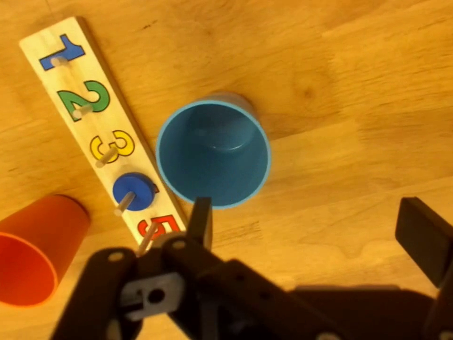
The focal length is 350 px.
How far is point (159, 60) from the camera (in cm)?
28.8
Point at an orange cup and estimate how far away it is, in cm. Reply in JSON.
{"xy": [19, 255], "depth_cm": 33.5}
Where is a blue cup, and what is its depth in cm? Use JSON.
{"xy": [213, 156], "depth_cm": 30.9}
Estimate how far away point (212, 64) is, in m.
0.29
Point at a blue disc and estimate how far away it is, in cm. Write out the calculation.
Pixel: (134, 182)
Endpoints: (113, 191), (154, 191)
Span in pixels = 154 − 113 = 41 px
Actual span ≈ 3.9 cm
Depth = focal length × actual span ÷ span in pixels = 350 × 3.9 ÷ 41 = 33.3 cm
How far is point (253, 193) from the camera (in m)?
0.24
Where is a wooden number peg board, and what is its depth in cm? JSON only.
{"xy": [61, 51], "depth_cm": 27.8}
